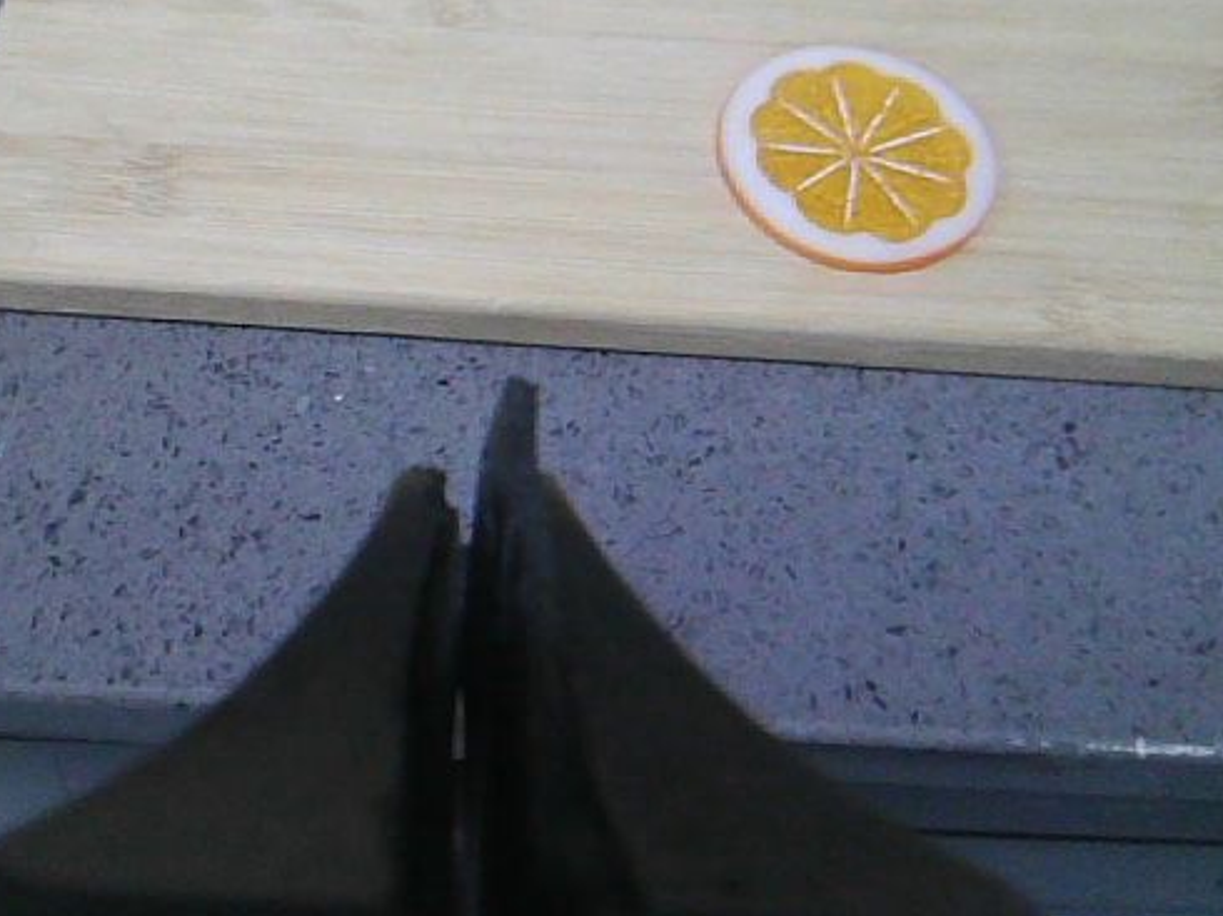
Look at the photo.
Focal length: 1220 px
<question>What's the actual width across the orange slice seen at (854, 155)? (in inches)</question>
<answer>Around 2.3 inches.</answer>
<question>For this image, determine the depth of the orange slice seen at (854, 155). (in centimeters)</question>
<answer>Around 26.1 centimeters.</answer>
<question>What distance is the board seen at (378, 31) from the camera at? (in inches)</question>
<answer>Around 11.1 inches.</answer>
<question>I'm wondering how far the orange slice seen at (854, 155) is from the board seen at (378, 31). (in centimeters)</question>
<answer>Around 11.0 centimeters.</answer>
